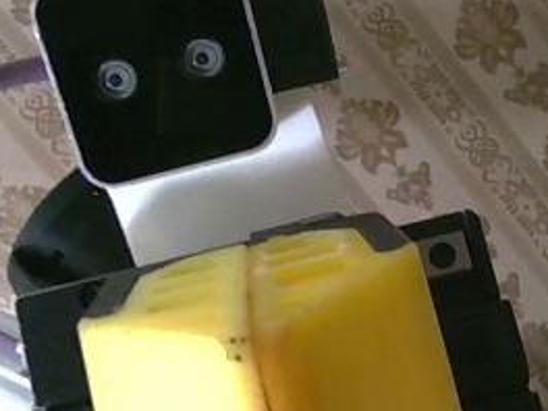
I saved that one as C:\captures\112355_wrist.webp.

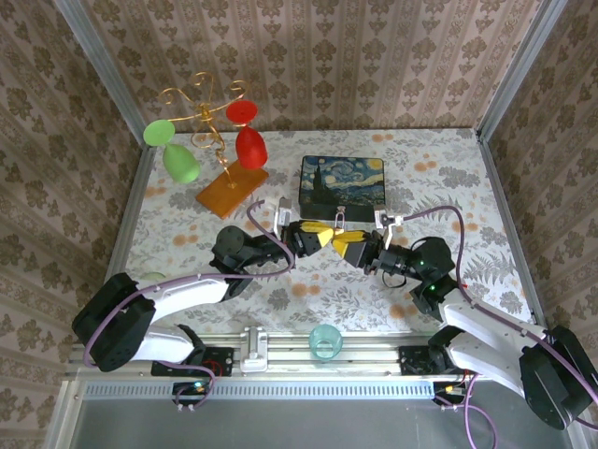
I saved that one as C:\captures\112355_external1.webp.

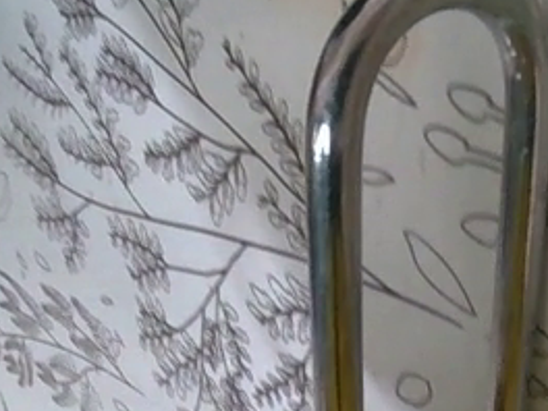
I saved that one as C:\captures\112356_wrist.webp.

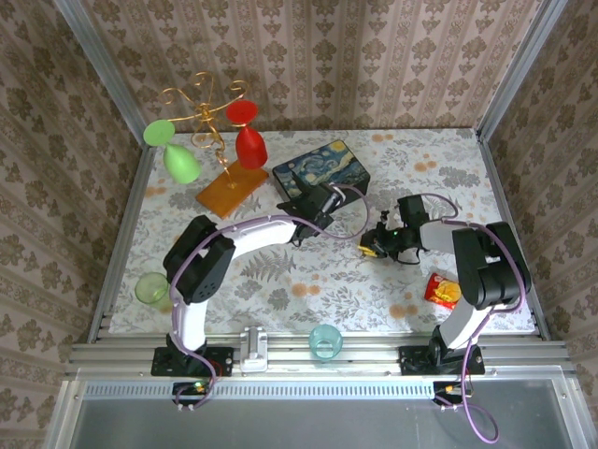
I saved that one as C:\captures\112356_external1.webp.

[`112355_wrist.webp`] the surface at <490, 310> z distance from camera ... 6.7 in
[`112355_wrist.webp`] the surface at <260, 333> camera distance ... 3.6 in
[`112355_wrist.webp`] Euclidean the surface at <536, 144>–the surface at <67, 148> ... 16.9 in
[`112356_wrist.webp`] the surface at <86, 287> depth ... 6.6 in
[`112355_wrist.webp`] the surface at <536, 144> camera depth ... 29.5 in
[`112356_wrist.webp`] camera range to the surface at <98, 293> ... 6.5 in
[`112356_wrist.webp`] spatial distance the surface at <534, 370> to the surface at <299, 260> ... 1.4 in
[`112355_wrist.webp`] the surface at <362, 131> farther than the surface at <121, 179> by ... 22.7 in
